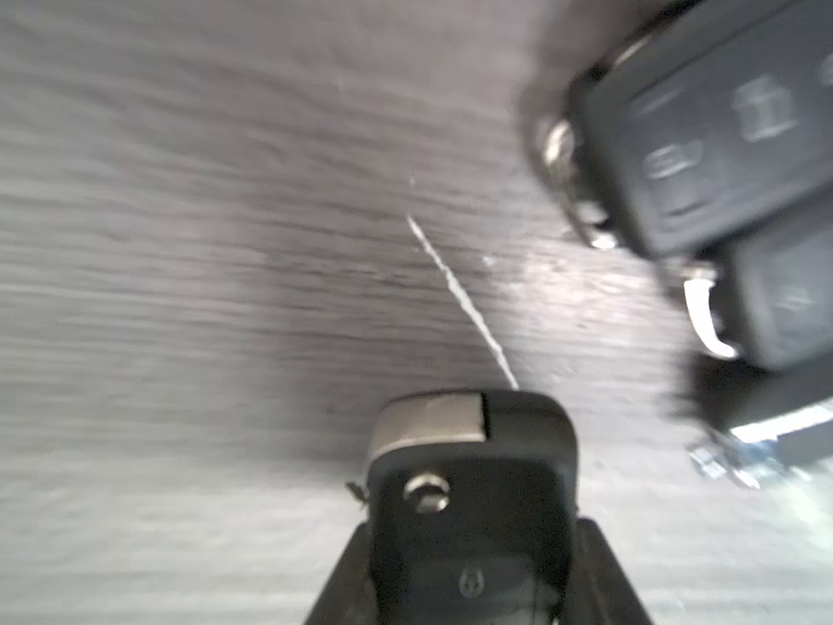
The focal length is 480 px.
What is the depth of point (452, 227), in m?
0.09
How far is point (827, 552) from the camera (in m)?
0.14
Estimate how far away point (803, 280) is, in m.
0.08
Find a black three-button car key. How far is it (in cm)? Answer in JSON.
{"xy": [475, 456], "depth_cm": 7.0}
